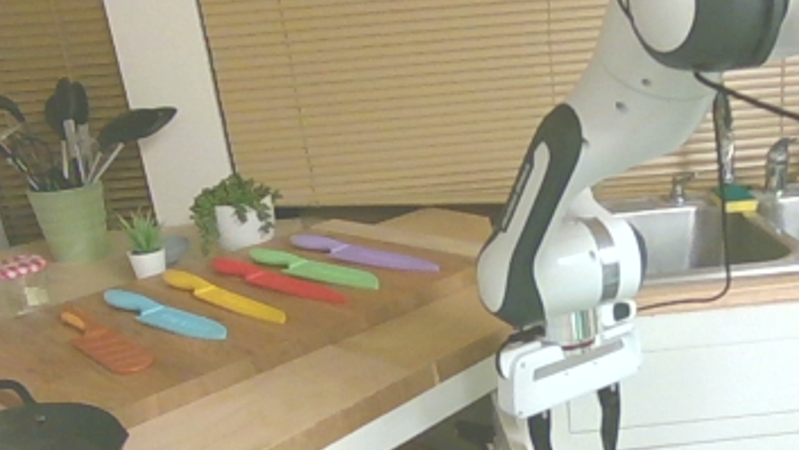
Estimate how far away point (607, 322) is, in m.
1.055
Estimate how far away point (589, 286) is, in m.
0.914
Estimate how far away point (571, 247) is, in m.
0.906
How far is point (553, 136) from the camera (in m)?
0.784
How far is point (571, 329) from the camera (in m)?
1.022
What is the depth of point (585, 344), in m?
1.047
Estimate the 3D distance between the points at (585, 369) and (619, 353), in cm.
5.5
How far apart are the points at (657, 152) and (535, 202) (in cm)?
12.0
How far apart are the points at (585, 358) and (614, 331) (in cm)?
4.8
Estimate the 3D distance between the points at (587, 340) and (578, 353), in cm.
2.2
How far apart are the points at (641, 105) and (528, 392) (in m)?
0.398
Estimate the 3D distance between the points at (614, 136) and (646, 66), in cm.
7.0
